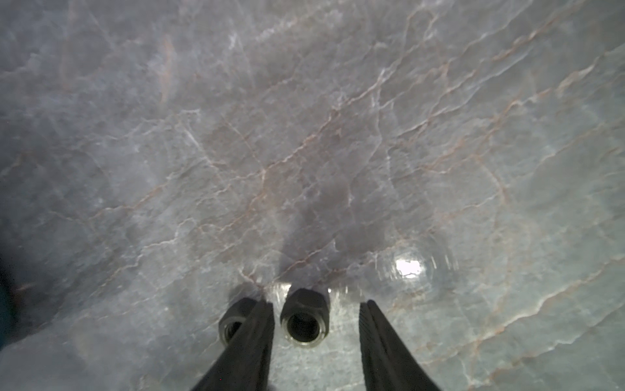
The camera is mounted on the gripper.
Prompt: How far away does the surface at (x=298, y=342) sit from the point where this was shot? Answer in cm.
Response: The depth is 10.1 centimeters.

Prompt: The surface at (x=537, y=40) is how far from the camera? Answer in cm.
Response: Its depth is about 7.8 centimeters.

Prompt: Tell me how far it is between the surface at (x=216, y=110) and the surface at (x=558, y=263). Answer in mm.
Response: The distance is about 157 millimeters.

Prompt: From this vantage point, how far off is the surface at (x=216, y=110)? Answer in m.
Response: Roughly 0.093 meters from the viewpoint.

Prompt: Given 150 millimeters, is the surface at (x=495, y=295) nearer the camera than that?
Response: yes

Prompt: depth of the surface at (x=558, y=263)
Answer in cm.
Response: Its depth is about 9.2 centimeters.

